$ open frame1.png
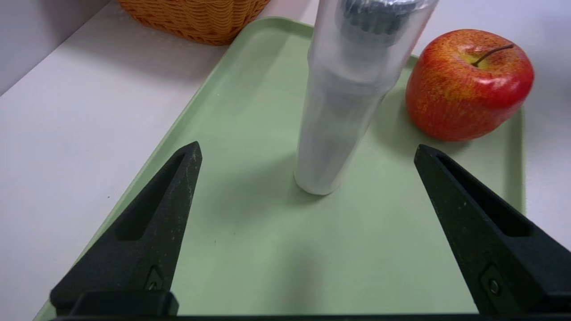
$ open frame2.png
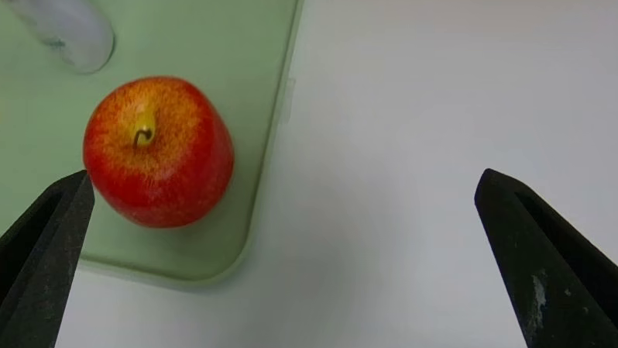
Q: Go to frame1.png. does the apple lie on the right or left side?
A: Right
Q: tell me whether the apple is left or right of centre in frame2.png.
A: Left
